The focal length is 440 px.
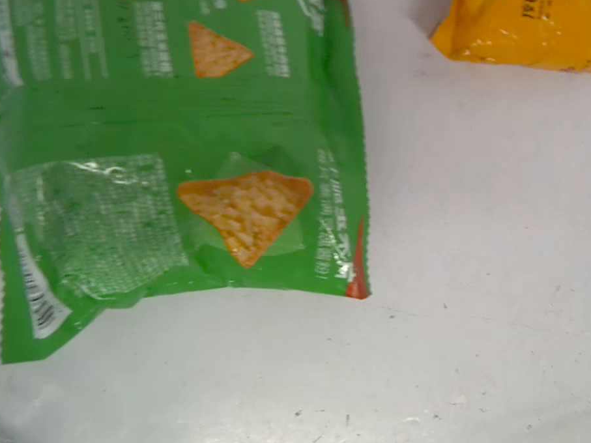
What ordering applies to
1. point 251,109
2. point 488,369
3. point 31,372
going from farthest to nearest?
point 488,369, point 31,372, point 251,109

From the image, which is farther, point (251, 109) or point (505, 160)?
point (505, 160)

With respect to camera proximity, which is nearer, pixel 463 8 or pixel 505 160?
pixel 463 8

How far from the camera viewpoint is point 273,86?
0.510 feet

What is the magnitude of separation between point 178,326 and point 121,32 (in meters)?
0.105

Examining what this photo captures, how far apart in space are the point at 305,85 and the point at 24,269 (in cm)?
10.7

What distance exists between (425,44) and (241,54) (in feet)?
0.300

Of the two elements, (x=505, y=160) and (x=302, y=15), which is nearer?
(x=302, y=15)

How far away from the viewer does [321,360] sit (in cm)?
20.2

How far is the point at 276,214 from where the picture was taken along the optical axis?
161 mm

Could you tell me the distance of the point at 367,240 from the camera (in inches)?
7.13

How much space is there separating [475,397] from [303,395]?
9.0 cm

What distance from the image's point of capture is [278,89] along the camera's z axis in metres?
0.156

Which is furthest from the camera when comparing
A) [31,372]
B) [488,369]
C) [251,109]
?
[488,369]

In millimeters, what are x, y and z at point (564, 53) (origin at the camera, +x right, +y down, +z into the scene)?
(118, -69, 178)

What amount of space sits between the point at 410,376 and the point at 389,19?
15.7 centimetres

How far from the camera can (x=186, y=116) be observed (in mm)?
148

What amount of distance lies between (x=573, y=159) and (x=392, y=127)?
0.331 ft

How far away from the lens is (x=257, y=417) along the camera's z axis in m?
0.200

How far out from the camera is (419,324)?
0.206m

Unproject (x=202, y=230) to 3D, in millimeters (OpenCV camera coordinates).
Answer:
(-31, 3, 163)

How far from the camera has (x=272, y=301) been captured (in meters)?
0.198

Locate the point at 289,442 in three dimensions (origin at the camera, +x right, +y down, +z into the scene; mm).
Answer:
(-1, 97, 202)
